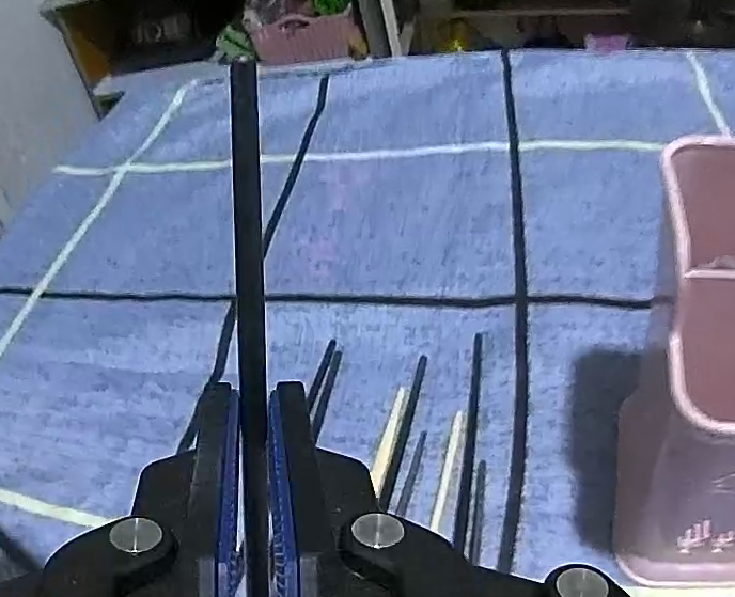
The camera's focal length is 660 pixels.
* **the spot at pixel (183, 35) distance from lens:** 137 cm
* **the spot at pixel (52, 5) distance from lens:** 120 cm
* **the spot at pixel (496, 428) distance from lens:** 30 cm
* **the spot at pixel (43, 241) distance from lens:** 47 cm
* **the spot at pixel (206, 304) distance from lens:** 39 cm
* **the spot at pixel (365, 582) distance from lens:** 8 cm
